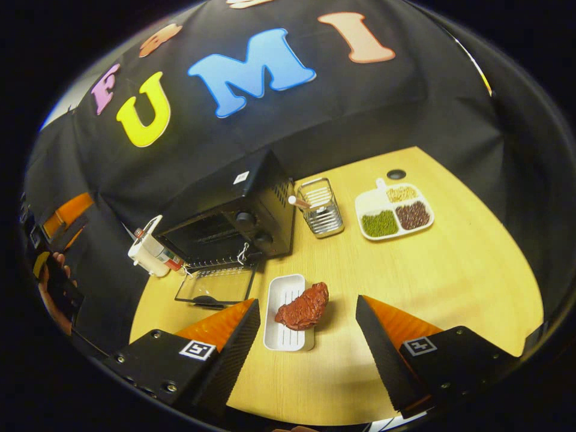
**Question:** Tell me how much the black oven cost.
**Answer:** Can't tell from the photo.

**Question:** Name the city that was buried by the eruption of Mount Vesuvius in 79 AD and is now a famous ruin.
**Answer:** Pompeii was buried by the eruption of Mount Vesuvius.

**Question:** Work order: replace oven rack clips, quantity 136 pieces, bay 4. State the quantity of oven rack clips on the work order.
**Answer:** 136 pieces

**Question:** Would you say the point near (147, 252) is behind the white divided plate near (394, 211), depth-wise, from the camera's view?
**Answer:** Yes.

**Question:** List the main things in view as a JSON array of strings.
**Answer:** ["wooden table", "black toaster oven", "metal basket", "white divided dish", "white tray", "reddish-brown meat-like item", "colorful letters", "black cloth backdrop", "gripper fingers"]

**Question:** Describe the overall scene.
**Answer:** A light wooden table stands in front of a black cloth backdrop decorated with big colorful letters. On it are a black toaster oven, a metal basket and white dishes, one of them holding a reddish-brown piece that looks like meat. Black and orange gripper fingers reach in from the bottom of the view.

